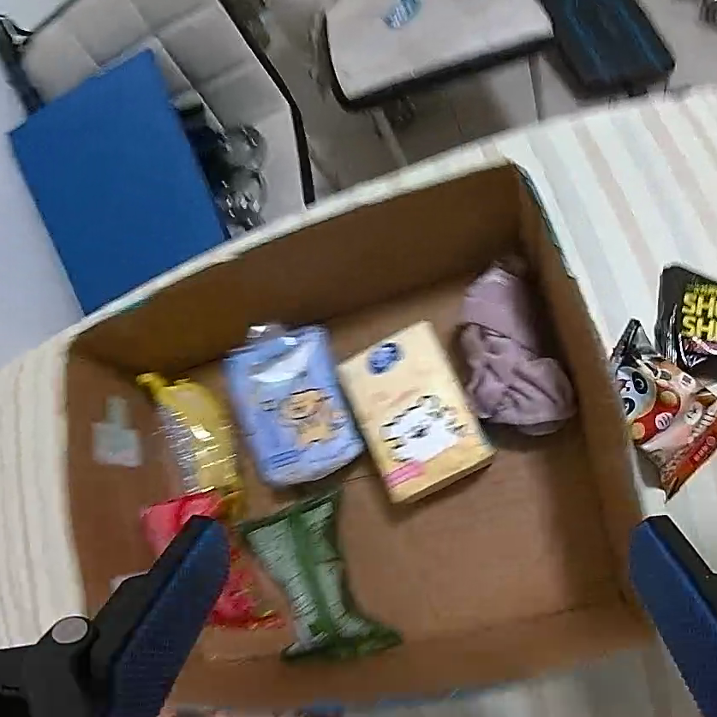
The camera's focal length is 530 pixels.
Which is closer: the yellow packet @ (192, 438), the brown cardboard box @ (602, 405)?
The brown cardboard box.

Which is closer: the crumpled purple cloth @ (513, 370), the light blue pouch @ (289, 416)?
The crumpled purple cloth.

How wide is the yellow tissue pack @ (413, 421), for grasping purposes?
Roughly 6.5 cm.

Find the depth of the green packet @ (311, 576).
Depth: 29.3 cm.

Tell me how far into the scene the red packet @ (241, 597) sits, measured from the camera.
33.4 cm.

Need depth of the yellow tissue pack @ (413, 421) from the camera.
Close to 30.0 cm.

